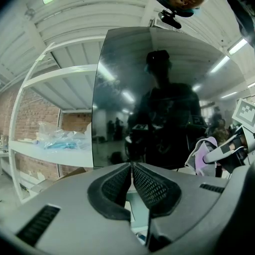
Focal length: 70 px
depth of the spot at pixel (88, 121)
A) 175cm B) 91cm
B
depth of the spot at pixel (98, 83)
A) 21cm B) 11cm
A
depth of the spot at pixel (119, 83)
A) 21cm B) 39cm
A
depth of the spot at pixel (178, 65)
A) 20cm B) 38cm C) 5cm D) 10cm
A
